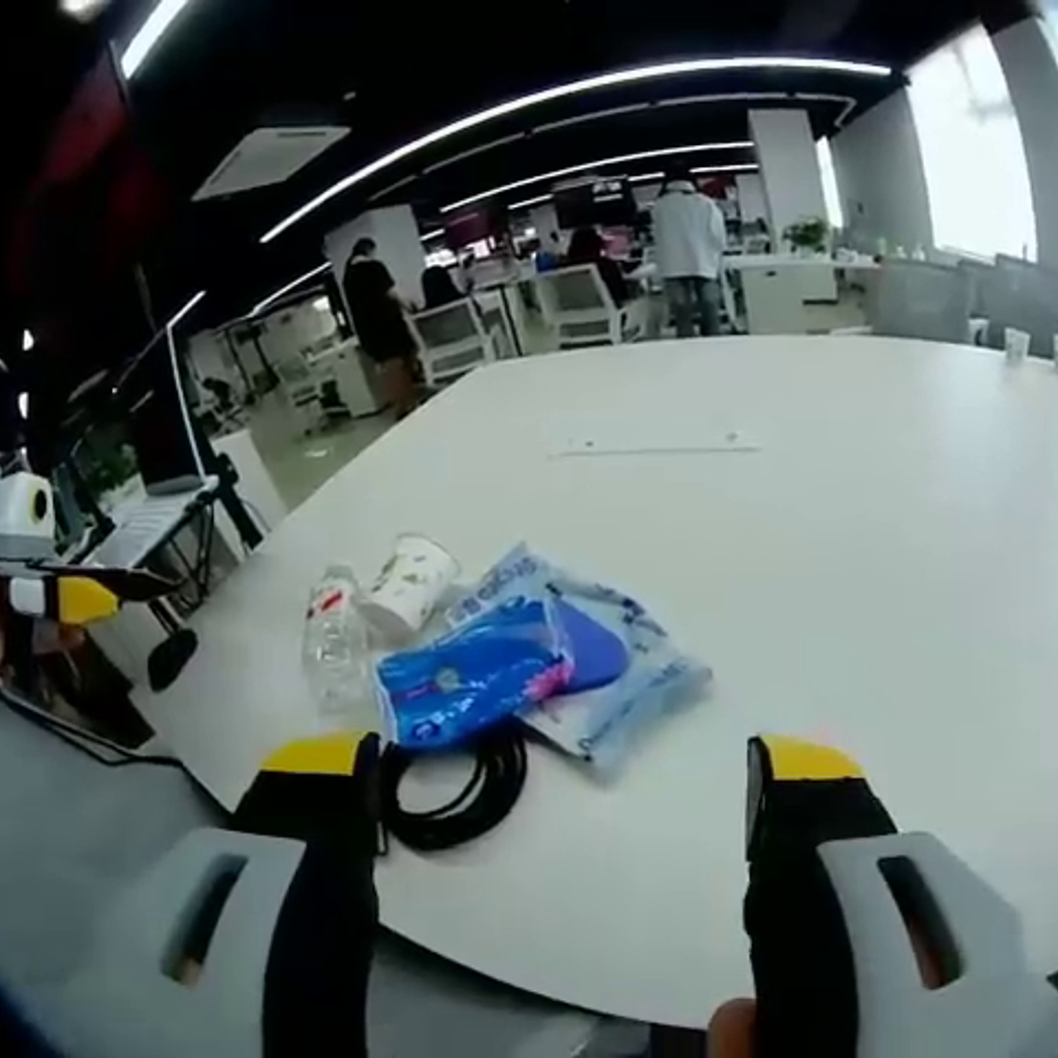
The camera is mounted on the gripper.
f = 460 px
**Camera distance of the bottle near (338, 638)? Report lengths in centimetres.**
36.3 cm

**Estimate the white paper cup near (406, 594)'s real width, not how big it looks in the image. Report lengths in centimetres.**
5.8 cm

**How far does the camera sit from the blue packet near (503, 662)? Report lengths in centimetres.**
31.6 cm

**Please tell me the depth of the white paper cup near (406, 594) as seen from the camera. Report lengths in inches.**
15.1 in

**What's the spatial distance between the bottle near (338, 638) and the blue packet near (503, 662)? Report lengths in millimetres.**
159 mm

